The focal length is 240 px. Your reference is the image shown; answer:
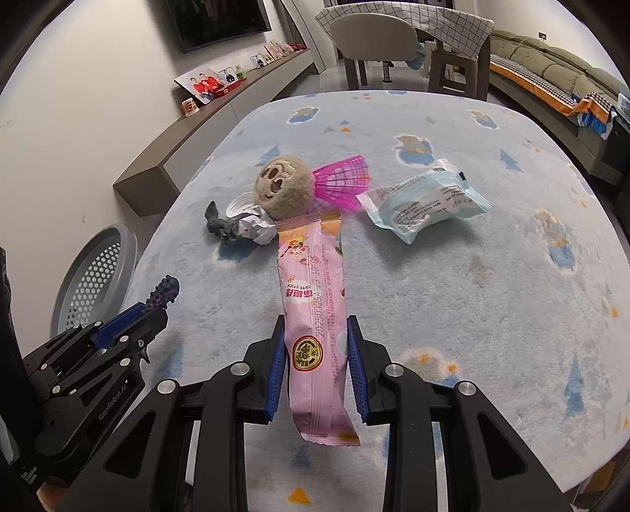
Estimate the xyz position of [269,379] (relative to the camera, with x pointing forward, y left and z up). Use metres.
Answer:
(0.075, 0.016, -0.038)

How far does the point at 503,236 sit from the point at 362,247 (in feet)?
0.47

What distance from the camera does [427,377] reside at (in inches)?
5.43

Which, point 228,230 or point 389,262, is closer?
point 389,262

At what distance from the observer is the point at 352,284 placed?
188 millimetres

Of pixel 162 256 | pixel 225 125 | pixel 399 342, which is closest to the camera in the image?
pixel 399 342

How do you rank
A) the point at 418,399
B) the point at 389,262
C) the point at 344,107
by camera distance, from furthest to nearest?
1. the point at 344,107
2. the point at 389,262
3. the point at 418,399

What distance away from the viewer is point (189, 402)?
6.4 centimetres

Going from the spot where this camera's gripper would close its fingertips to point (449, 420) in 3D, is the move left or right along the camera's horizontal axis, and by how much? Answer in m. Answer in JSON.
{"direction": "right", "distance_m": 0.043}

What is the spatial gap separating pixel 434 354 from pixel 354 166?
18.0cm

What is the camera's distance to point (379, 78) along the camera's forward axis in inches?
74.42

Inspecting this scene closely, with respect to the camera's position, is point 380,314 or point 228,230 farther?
point 228,230

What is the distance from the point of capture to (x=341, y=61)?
2.63 m

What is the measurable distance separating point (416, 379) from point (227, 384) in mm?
62

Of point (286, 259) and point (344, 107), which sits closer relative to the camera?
point (286, 259)

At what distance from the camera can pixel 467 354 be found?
13.9cm

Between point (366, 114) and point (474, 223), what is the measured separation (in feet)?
0.92

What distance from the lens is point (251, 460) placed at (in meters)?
0.12

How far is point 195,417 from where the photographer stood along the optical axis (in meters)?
0.06

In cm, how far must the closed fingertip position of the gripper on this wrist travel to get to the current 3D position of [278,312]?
6.5

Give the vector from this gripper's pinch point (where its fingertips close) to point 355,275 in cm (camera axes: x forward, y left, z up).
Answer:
(6.3, -3.1, 3.1)

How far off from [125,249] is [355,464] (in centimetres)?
34.7

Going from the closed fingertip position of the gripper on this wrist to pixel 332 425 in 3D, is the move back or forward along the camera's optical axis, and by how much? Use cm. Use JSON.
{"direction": "back", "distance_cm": 4.3}

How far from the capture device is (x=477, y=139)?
0.899ft

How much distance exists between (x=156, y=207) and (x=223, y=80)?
909mm

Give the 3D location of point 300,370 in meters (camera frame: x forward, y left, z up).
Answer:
(0.093, 0.006, -0.042)

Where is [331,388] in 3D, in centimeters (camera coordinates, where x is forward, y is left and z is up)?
(9.0, -0.6, -4.9)
